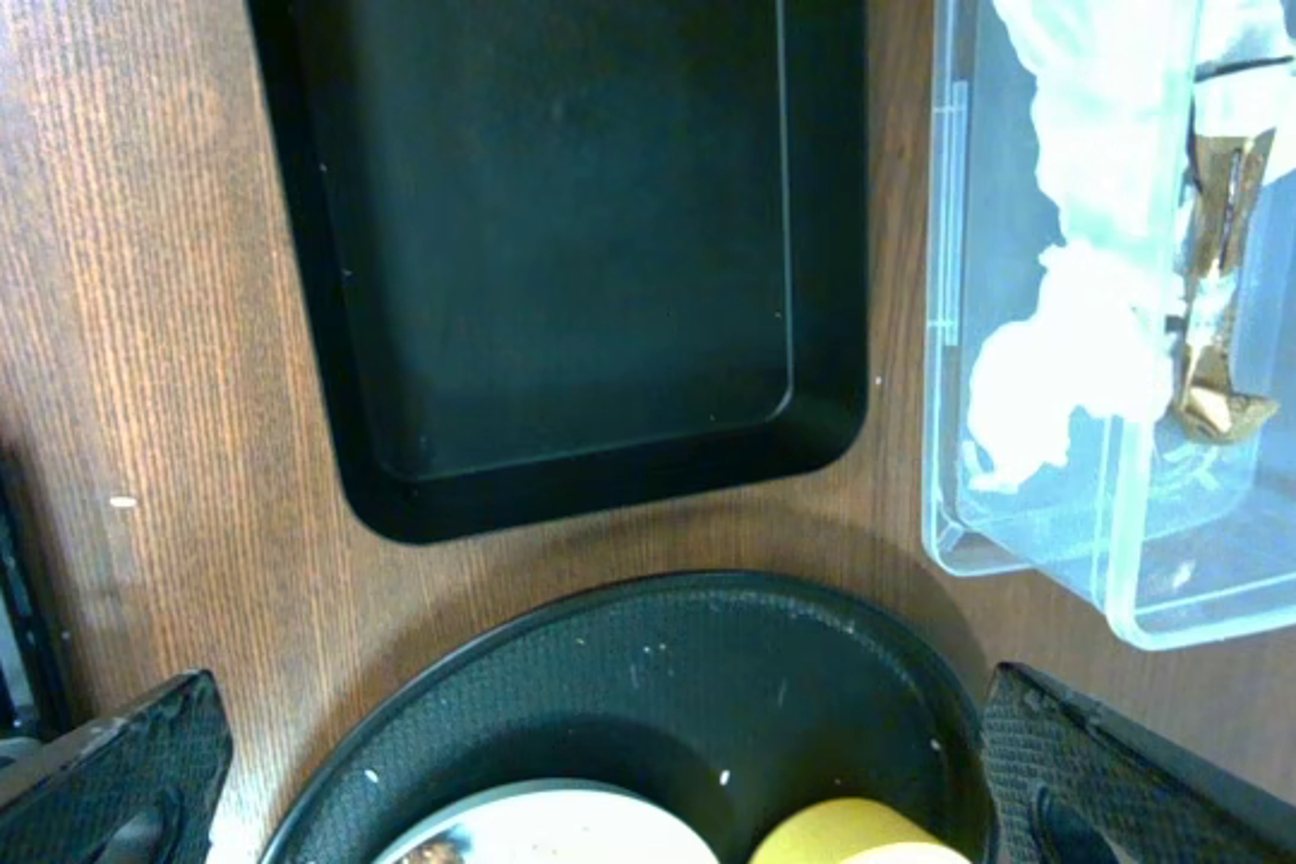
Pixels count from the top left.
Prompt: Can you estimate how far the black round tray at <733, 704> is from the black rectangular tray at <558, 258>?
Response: about 21.3 cm

